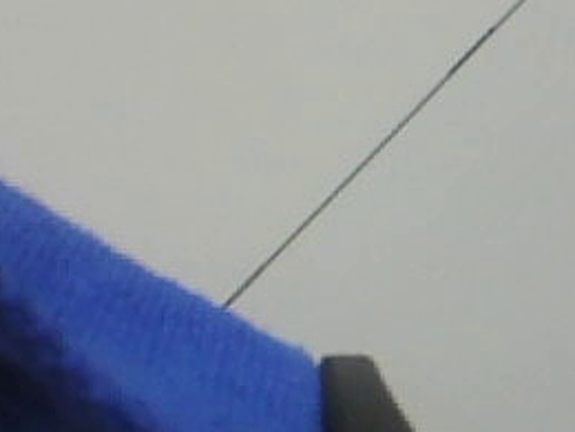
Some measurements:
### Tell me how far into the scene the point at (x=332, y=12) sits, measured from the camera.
roughly 47.5cm

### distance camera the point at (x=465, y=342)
roughly 54.0cm

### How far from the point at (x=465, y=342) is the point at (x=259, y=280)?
roughly 10.5cm

